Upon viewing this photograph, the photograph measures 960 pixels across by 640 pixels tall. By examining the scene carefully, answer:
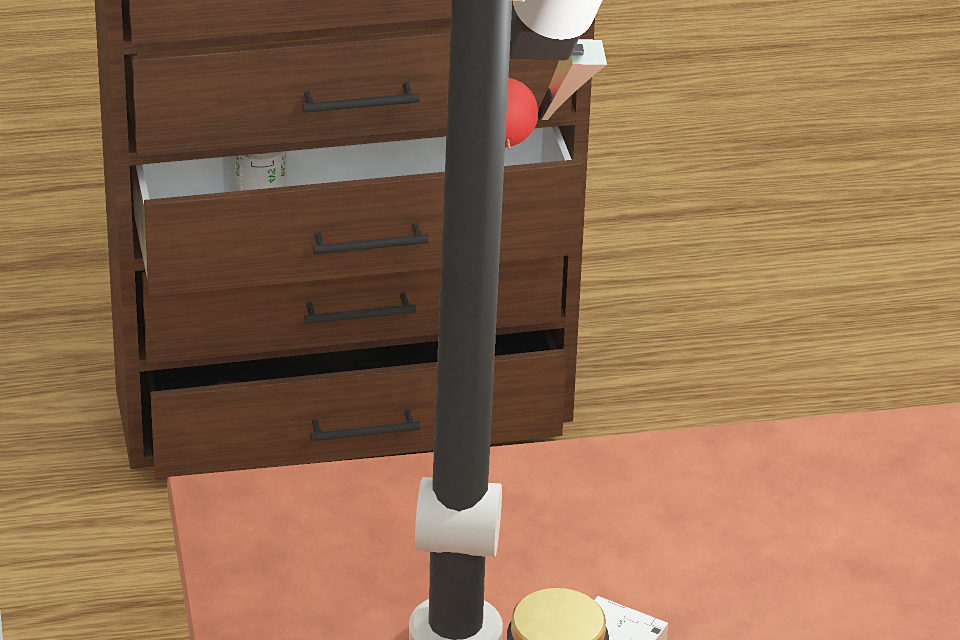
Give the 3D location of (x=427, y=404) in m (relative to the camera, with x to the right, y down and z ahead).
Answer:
(-0.067, 0.108, 4.054)

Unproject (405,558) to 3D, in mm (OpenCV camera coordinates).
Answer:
(-68, 219, 2919)

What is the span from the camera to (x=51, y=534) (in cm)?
397.9

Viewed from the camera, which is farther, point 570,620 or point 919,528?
point 919,528

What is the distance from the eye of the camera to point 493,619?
2.804m

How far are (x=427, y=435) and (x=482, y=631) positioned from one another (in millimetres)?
1301

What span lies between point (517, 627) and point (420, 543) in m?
0.118

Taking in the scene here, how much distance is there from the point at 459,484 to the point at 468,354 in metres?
0.125

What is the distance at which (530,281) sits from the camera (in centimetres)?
402.0

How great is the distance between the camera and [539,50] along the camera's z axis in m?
2.774

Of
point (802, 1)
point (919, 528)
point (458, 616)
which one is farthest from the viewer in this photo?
point (802, 1)

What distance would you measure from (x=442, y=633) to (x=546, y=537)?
20.5 cm

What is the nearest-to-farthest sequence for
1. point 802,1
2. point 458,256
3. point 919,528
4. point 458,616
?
point 458,256
point 458,616
point 919,528
point 802,1

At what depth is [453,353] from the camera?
263.1 cm

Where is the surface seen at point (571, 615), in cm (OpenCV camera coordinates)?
(7.7, 24.8, 267.2)

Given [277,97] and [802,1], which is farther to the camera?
[802,1]

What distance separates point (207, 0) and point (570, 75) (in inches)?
37.79

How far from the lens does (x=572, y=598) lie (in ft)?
8.821

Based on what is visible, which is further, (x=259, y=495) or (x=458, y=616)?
(x=259, y=495)

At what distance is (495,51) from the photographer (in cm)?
250.7

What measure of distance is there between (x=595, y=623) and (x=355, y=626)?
275mm

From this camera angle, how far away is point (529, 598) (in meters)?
2.687

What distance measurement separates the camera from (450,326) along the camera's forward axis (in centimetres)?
262.2
